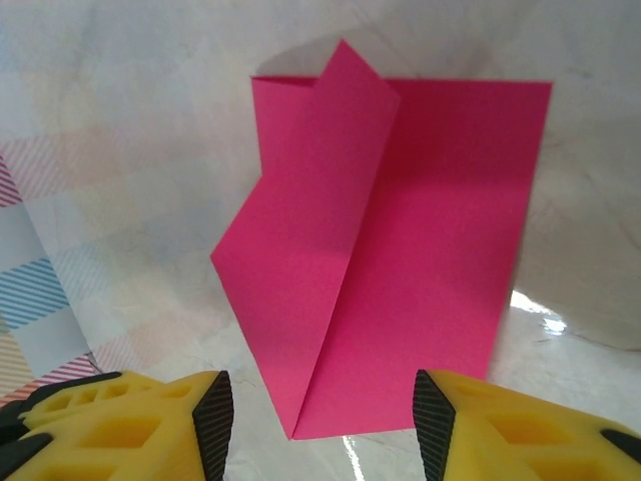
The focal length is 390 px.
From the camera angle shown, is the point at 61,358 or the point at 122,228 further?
the point at 61,358

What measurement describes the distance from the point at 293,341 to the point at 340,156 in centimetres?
8.0

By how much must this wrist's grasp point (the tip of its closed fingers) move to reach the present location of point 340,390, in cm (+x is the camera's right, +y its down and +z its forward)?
(0.9, 2.9, 7.6)

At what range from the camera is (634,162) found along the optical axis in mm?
76

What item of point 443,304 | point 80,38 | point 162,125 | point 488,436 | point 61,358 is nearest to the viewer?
point 488,436

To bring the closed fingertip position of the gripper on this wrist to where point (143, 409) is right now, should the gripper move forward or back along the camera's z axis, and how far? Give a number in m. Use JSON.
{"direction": "back", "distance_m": 0.021}

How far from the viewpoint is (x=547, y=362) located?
103mm

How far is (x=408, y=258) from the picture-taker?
121 mm

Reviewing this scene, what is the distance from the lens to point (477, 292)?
109 millimetres

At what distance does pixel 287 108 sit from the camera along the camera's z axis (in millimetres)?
132

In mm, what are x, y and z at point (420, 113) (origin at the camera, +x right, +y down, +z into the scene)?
(27, -33, 101)

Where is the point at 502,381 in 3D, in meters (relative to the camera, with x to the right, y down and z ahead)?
(0.055, 0.041, 0.115)

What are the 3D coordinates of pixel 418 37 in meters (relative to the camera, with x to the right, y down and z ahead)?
(0.025, -0.049, 0.095)

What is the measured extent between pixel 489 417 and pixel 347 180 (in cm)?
7.4

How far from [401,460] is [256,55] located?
167 millimetres

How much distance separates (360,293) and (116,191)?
211mm

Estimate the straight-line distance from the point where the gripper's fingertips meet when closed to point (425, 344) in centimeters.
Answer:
5.0

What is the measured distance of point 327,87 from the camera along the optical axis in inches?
4.45

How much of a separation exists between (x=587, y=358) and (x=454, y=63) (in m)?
0.078

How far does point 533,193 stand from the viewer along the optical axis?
0.090 meters

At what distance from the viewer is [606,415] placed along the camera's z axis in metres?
0.098

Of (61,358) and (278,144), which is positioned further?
(61,358)

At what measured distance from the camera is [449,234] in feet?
0.355

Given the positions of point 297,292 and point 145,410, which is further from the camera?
point 297,292

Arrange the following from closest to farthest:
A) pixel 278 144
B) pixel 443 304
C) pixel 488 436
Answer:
pixel 488 436 → pixel 443 304 → pixel 278 144

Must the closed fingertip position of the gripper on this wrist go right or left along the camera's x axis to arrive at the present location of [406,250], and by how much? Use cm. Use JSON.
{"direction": "right", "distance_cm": 2.6}
